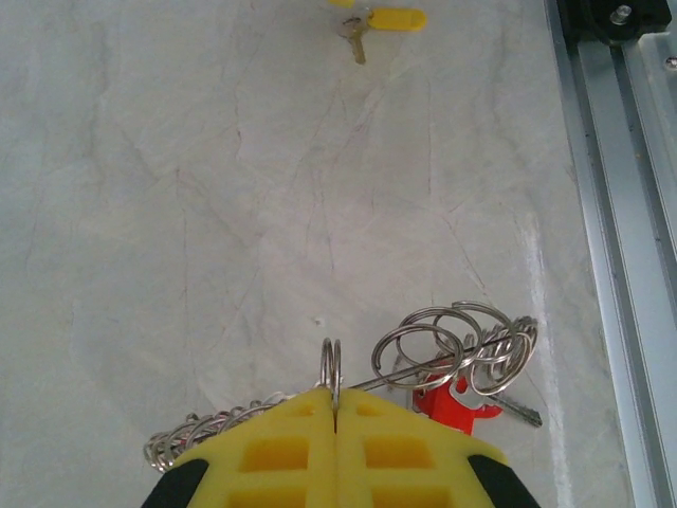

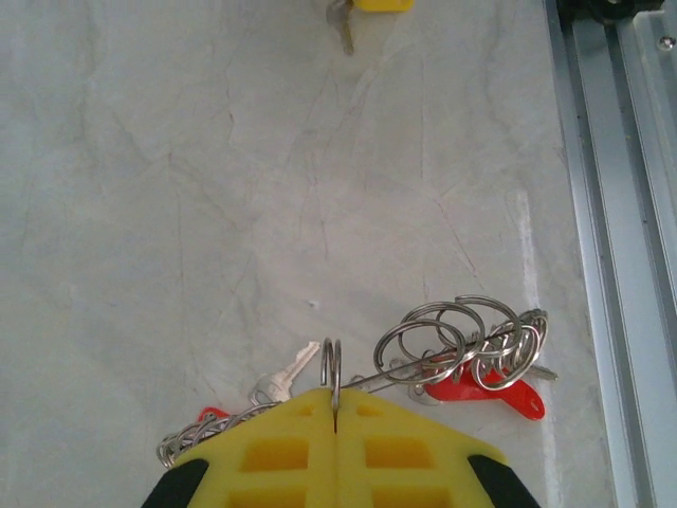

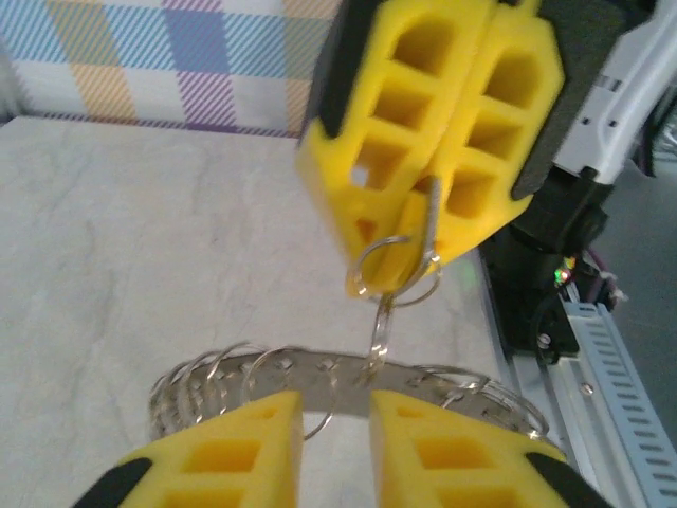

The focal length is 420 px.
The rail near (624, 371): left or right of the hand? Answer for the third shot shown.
right

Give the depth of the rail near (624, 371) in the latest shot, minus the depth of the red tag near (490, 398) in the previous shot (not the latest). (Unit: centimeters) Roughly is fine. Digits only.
15

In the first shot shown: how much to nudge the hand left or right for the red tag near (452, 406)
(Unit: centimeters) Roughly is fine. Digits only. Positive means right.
+6

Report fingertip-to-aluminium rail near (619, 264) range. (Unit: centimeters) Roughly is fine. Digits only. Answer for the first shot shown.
23

